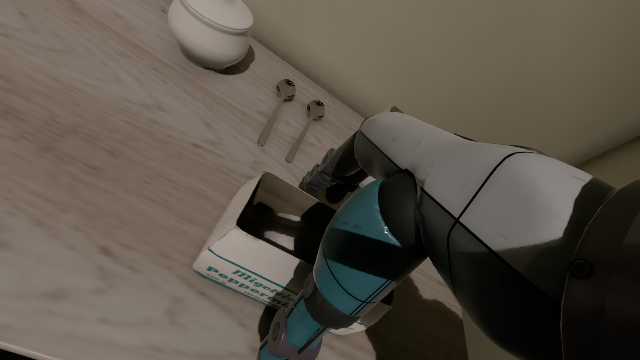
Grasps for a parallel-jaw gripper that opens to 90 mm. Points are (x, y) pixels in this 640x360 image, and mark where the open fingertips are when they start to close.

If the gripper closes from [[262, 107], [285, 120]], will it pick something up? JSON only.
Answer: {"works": true}

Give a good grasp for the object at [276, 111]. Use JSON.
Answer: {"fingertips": [[264, 109], [283, 120]]}

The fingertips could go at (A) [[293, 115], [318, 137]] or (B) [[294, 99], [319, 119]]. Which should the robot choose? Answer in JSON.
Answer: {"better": "A", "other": "misses"}

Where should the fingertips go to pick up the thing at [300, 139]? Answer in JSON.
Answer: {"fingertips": [[294, 126], [311, 138]]}

